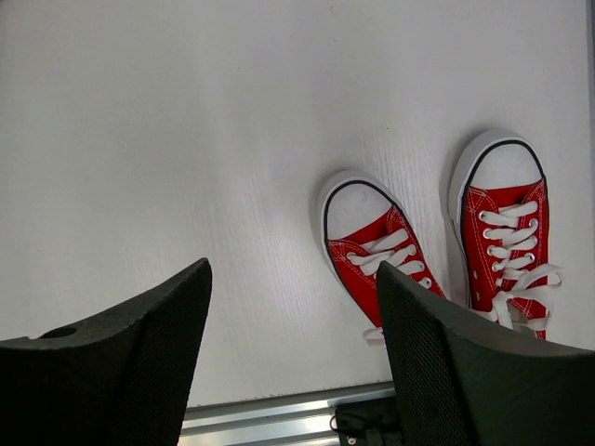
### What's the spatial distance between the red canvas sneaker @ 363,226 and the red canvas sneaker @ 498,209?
12.3 cm

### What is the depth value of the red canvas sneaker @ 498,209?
32.6 cm

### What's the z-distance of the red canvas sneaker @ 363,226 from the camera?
33.2 cm

